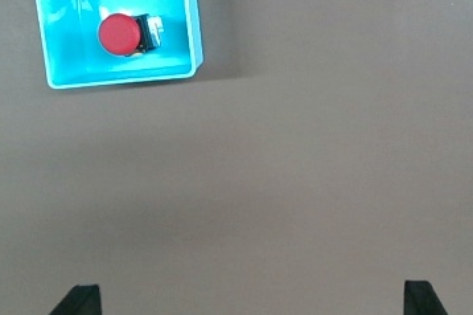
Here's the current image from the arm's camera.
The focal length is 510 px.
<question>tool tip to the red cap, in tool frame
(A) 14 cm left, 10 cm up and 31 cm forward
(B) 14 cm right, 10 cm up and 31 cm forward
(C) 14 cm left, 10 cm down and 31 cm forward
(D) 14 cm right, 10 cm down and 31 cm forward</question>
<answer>(A)</answer>
